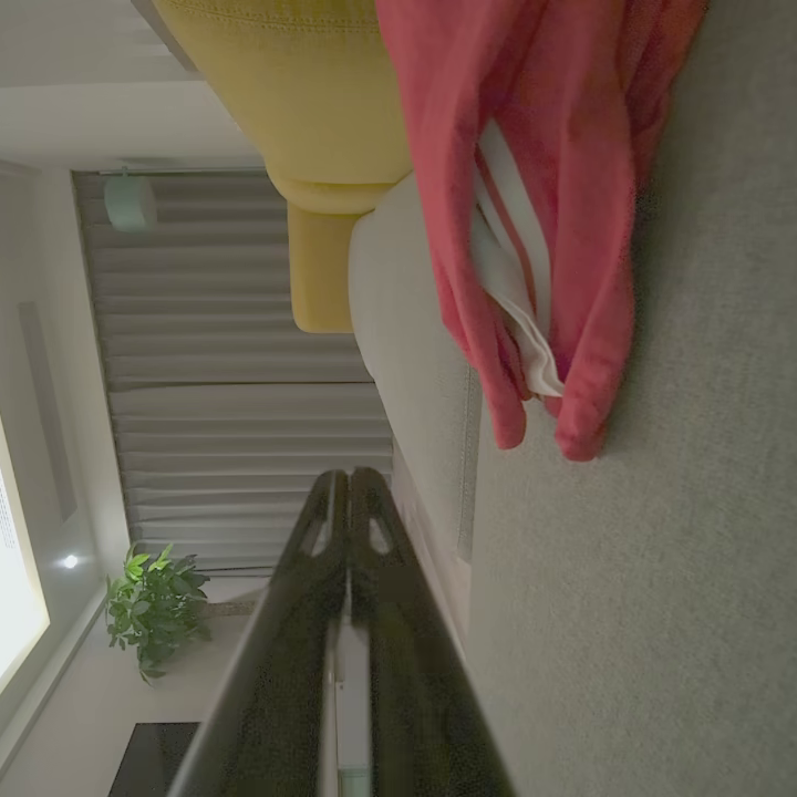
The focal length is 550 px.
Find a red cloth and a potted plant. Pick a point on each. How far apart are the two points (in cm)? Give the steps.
Red cloth: at (557, 68), depth: about 17.2 cm
Potted plant: at (153, 596), depth: about 360.0 cm
Offset in the image plane: about 174.9 cm
Depth offset = 360.0 - 17.2 = 342.8 cm
Straight-line distance = sqrt(offset in the image plane^2 + depth offset^2) = sqrt(174.9^2 + 342.8^2) = 384.8 cm
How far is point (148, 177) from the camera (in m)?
3.505
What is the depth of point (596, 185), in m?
0.177
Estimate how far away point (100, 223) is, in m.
3.610
